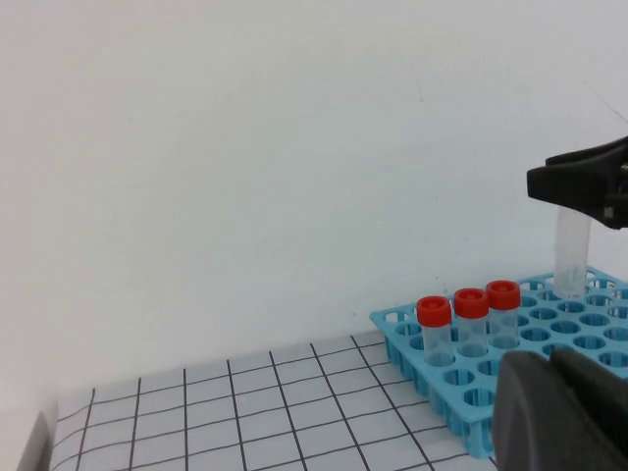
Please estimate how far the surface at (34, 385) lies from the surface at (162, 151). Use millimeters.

The surface at (34, 385) and the surface at (162, 151) are 271 millimeters apart.

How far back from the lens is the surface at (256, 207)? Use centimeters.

Looking through the camera, the surface at (256, 207) is about 61.5 centimeters away.

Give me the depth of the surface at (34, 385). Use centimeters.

The surface at (34, 385) is at a depth of 60.9 centimeters.

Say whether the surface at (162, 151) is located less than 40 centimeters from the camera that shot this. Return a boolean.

false

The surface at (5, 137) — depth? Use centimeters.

From the viewpoint of this photo, the surface at (5, 137) is 54.6 centimeters away.

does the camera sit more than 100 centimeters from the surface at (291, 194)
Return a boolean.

false

